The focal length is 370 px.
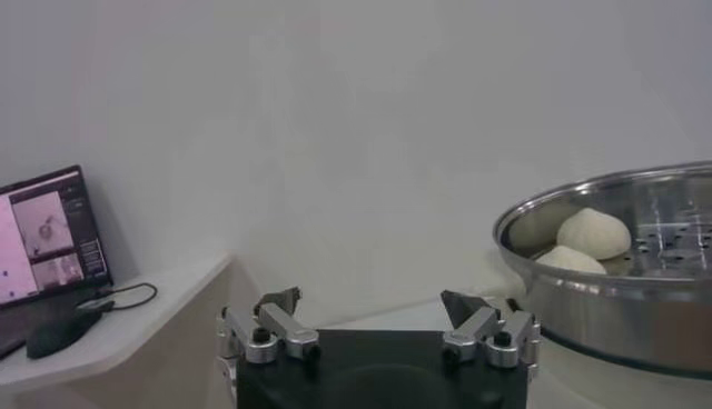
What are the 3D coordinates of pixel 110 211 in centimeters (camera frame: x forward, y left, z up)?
(76.8, 51.8, -0.3)

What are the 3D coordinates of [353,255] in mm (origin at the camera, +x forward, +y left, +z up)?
(750, 6, -91)

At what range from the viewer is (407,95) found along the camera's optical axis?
677mm

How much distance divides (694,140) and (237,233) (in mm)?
863

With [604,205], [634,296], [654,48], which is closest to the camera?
[634,296]

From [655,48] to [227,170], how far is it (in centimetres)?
79.7

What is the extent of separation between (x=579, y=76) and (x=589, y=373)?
1.770ft

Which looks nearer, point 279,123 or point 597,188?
point 597,188

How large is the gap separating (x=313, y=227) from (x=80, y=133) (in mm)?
511

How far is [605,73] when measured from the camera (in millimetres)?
631

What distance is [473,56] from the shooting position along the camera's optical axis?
25.68 inches

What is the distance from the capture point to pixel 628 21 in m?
0.612

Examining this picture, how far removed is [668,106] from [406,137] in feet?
1.480

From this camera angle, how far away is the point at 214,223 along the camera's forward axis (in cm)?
75.9

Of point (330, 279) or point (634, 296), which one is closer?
point (634, 296)

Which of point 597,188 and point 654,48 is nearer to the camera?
point 597,188

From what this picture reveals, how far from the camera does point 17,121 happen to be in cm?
74.4

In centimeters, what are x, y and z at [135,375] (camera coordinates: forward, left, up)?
(84.5, 51.3, -38.2)

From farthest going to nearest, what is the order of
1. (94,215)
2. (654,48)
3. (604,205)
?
(94,215) → (654,48) → (604,205)

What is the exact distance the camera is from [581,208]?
1.544 feet

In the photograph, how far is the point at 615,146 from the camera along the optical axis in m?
0.652

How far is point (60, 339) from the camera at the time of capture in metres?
0.480

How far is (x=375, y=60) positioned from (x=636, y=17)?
1.448 feet
